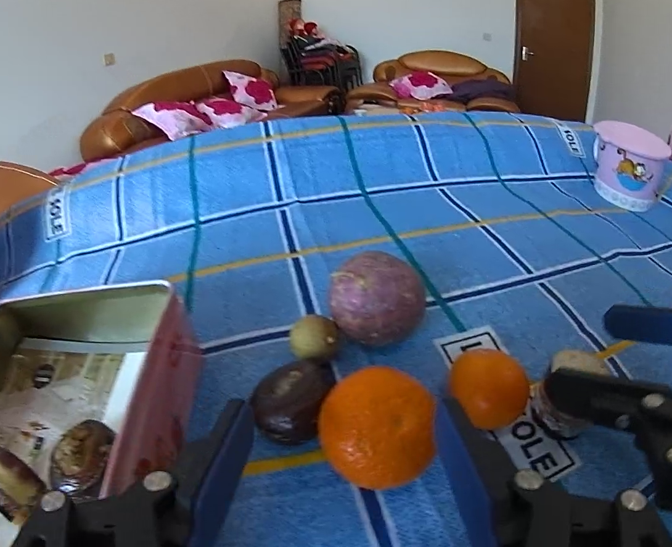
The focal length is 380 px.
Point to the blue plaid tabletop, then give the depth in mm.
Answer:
[477, 234], 289 mm

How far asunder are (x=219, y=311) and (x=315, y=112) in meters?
3.001

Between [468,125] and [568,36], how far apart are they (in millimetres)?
4139

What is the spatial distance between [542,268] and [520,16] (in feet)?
13.905

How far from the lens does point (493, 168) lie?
15.08 inches

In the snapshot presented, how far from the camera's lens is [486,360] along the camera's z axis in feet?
0.490

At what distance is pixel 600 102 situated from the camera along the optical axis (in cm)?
304.7

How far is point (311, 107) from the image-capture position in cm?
285.7

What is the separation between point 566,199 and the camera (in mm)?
354

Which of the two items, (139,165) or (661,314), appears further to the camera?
(139,165)

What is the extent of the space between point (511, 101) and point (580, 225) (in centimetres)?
343.4

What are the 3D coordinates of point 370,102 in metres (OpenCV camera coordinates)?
(0.292, -1.510, 3.084)

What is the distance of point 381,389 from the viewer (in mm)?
128

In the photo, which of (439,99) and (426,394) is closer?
(426,394)

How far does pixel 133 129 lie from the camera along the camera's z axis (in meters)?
1.924

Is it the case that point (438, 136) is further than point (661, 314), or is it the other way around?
point (438, 136)

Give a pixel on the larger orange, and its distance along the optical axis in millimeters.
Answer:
(376, 427), 119 millimeters

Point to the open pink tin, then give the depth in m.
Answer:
(45, 383), 0.175 m

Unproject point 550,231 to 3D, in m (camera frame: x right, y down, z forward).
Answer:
(0.187, -0.041, 0.292)

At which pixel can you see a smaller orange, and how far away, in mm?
(487, 389), 140 mm

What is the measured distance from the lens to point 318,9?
3.549m
